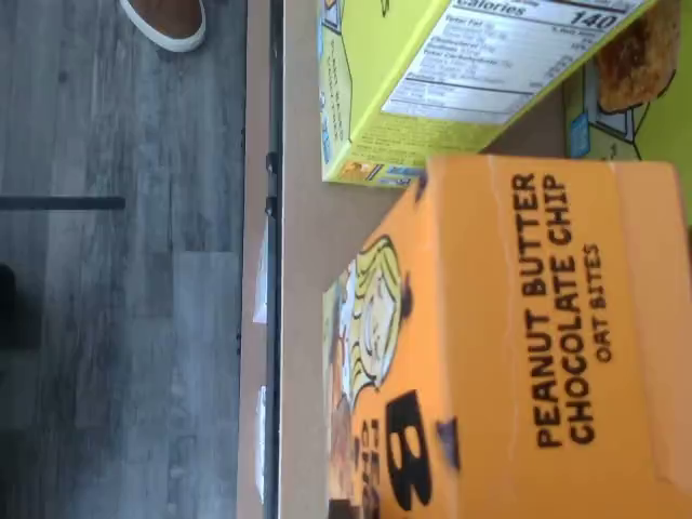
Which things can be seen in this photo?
An orange box of oat bites, yellow-green food boxes, a tan shelf-like surface, a grey plank-patterned floor and part of a brown shoe are in view.
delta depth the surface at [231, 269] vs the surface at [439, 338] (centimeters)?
87.8
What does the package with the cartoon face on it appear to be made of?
Thin printed cardboard
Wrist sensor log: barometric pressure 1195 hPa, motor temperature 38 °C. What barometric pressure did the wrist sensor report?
The wrist sensor reported a barometric pressure of 1195 hPa.
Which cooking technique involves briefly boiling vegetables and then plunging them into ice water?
Blanching
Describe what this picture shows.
Brightly coloured food boxes sit close to the camera by a tan surface, with a grey floor and the tip of a brown shoe visible beyond its edge.
